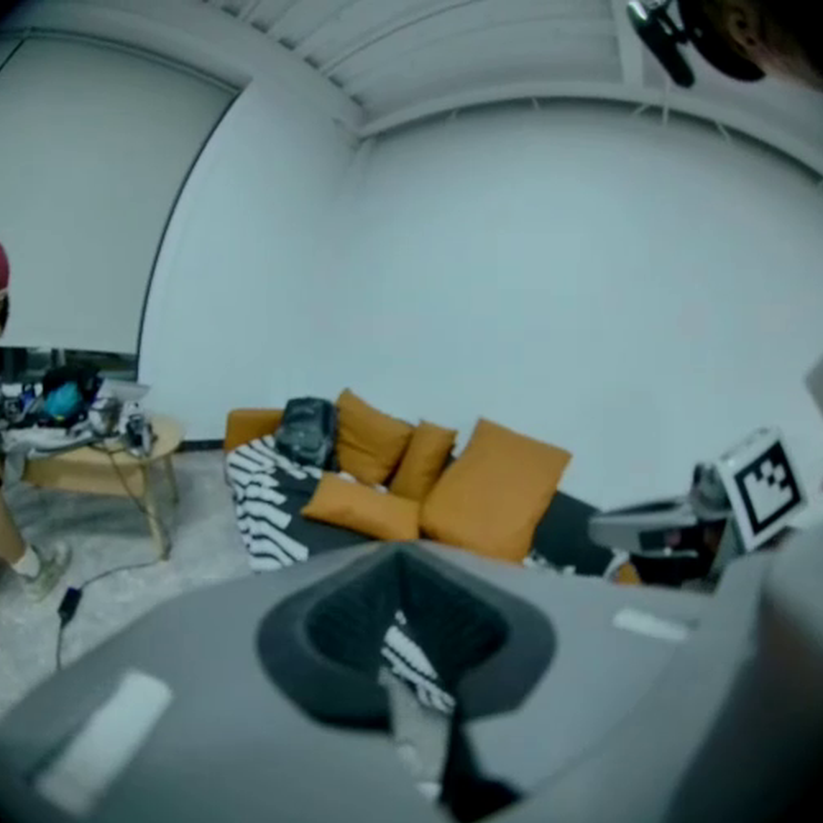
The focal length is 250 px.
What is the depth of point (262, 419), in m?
1.069
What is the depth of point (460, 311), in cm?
105.4
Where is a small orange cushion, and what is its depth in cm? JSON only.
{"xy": [360, 511], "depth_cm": 70.9}
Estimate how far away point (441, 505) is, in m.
0.803
